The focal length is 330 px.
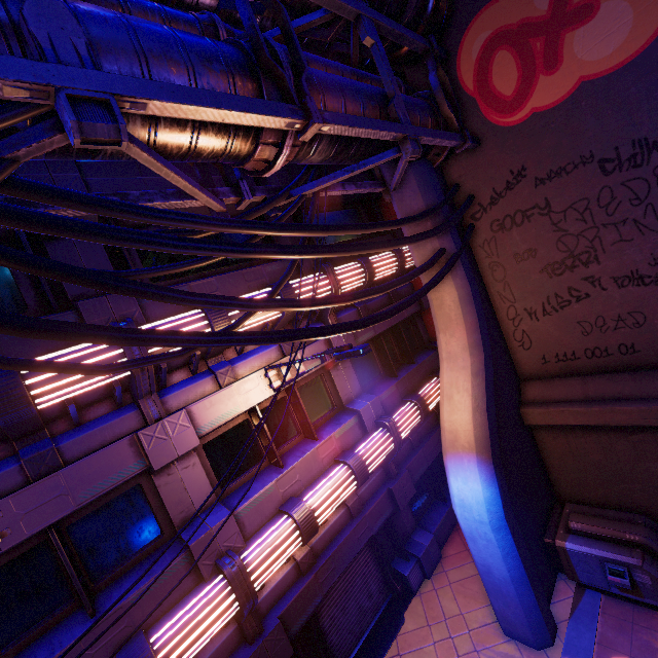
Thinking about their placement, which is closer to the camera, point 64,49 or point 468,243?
point 64,49

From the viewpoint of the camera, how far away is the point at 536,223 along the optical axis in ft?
25.9

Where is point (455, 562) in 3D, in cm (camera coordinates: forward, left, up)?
(977, -377, -695)

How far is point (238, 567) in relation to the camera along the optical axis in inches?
233

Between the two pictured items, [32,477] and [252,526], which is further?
[252,526]

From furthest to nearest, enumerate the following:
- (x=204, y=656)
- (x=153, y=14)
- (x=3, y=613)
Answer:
(x=204, y=656) > (x=3, y=613) > (x=153, y=14)

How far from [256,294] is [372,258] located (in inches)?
177

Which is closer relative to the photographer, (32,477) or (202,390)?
(32,477)

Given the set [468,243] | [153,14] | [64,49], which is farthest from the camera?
[468,243]

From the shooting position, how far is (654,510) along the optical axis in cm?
778

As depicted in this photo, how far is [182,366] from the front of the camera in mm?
6949

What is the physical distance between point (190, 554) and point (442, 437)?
5.76 metres

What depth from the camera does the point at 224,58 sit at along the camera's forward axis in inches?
151

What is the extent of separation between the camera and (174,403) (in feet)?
21.6

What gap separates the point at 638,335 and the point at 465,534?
5847 mm

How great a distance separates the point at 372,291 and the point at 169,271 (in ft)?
10.7

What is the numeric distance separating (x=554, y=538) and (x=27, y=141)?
1156 cm

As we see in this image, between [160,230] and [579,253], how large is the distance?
8554 mm

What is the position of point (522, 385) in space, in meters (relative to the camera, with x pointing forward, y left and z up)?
(9.23, -5.44, -1.57)

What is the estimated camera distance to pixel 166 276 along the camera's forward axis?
7.42 meters

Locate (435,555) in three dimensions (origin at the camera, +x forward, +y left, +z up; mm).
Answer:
(9961, -3222, -6864)

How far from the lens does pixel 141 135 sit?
11.4 feet

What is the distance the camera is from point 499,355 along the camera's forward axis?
28.8ft
